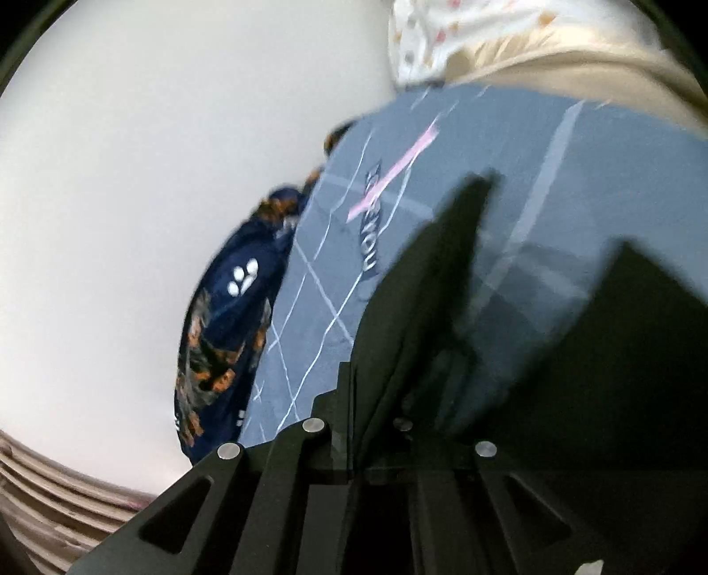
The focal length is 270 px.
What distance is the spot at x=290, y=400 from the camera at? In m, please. 0.304
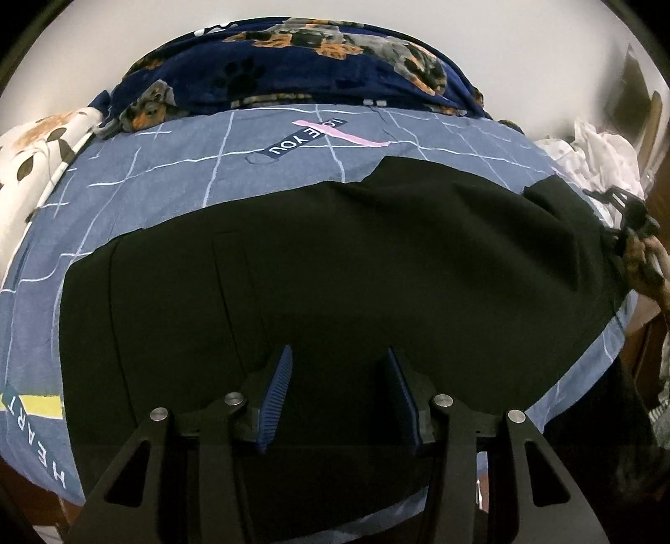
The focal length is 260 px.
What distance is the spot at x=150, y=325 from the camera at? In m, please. 0.103
